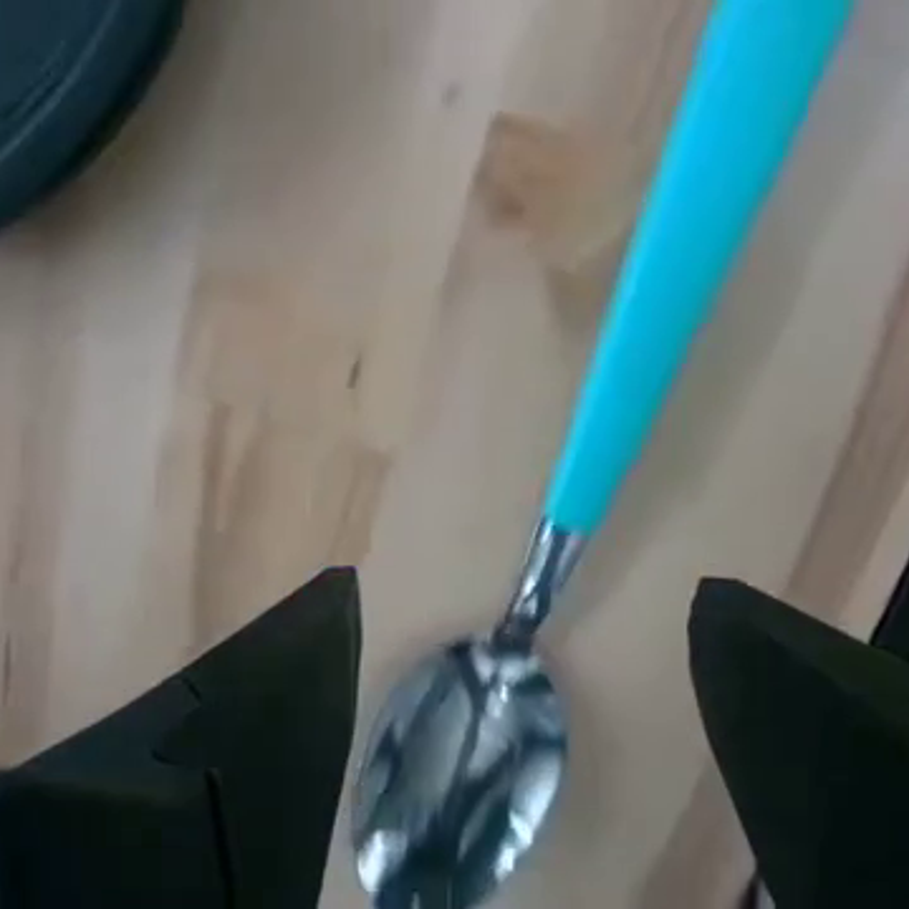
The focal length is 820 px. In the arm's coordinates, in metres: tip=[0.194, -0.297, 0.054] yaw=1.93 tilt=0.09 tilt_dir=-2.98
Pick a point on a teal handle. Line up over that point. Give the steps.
Teal handle: pixel (751, 79)
Going straight down, the gripper lands at: (502, 501)
Offset right in the image ≈ 0.035 m
Offset up in the image ≈ 0.070 m
Image right, in the arm's axes = (cos(yaw), sin(yaw)) = (cos(1.93), sin(1.93)) = (-0.352, 0.936)
Image up, in the arm's axes = (-sin(yaw), cos(yaw)) = (-0.936, -0.352)
Move = offset right * image right + offset up * image up = 0.035 * (-0.352, 0.936) + 0.070 * (-0.936, -0.352) = (-0.078, 0.008) m
Target = tip + move = (0.194, -0.297) + (-0.078, 0.008) = (0.116, -0.289) m
Distance to move = sqrt((-0.078)^2 + 0.008^2) = 0.078 m
Lined up before the move (within 0.02 m)? 0.078 >= 0.02, so no
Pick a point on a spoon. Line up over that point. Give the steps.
Spoon: pixel (458, 784)
Going straight down, the gripper lands at: (502, 501)
Offset right in the image ≈ -0.009 m
Offset up in the image ≈ -0.053 m
Image right, in the arm's axes = (cos(yaw), sin(yaw)) = (cos(1.93), sin(1.93)) = (-0.352, 0.936)
Image up, in the arm's axes = (-sin(yaw), cos(yaw)) = (-0.936, -0.352)
Move = offset right * image right + offset up * image up = -0.009 * (-0.352, 0.936) + (-0.053) * (-0.936, -0.352) = (0.053, 0.010) m
Target = tip + move = (0.194, -0.297) + (0.053, 0.010) = (0.247, -0.287) m
Distance to move = sqrt(0.053^2 + 0.010^2) = 0.054 m
Lined up before the move (within 0.02 m)? 0.054 >= 0.02, so no
